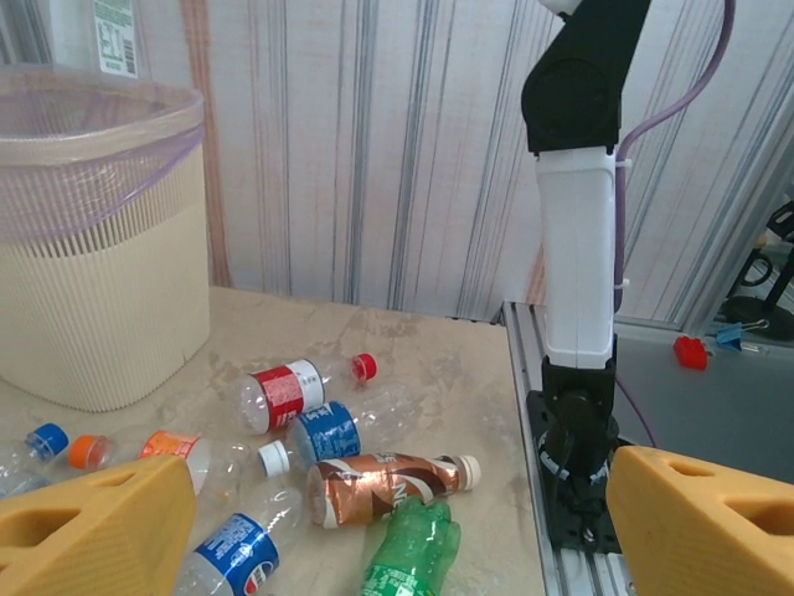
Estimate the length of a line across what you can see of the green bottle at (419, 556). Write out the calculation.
True size ≈ 5.6 cm
Endpoints: (384, 540), (448, 569)
Apparent size = √((448 − 384)² + (569 − 540)²) = 70 px
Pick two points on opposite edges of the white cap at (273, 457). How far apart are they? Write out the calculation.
True size ≈ 2.8 cm
Endpoints: (269, 444), (279, 473)
Apparent size = √((279 − 269)² + (473 − 444)²) = 31 px
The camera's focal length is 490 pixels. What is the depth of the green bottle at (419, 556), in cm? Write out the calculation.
Depth = focal length × true size / apparent size = 490 × 5.6 / 70 = 39.2 cm
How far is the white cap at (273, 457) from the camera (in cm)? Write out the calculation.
Depth = focal length × true size / apparent size = 490 × 2.8 / 31 = 44.3 cm
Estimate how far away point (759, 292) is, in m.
0.859
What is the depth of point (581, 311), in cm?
41.0
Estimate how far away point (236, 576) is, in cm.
34.9
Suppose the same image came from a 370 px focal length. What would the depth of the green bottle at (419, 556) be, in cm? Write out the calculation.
Depth = focal length × true size / apparent size = 370 × 5.6 / 70 = 29.6 cm
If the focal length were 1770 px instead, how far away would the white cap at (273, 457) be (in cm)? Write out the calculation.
Depth = focal length × true size / apparent size = 1770 × 2.8 / 31 = 159.9 cm
